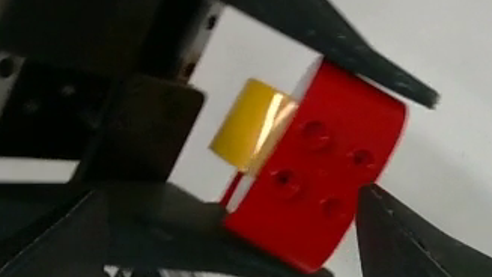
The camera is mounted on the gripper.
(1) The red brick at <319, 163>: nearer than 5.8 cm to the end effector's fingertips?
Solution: Yes.
